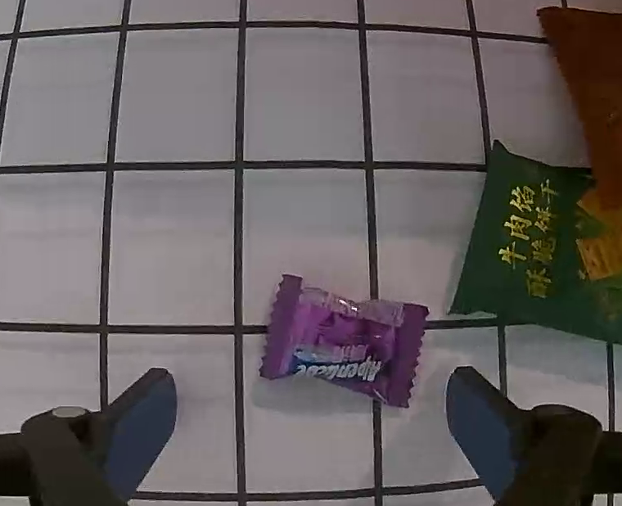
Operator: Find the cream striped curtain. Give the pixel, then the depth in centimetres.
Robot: Cream striped curtain not found
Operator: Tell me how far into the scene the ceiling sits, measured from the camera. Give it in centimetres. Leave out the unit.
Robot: Not in this picture
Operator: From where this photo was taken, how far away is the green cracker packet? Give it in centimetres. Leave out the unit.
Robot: 16.5
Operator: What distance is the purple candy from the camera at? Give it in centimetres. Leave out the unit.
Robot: 16.0
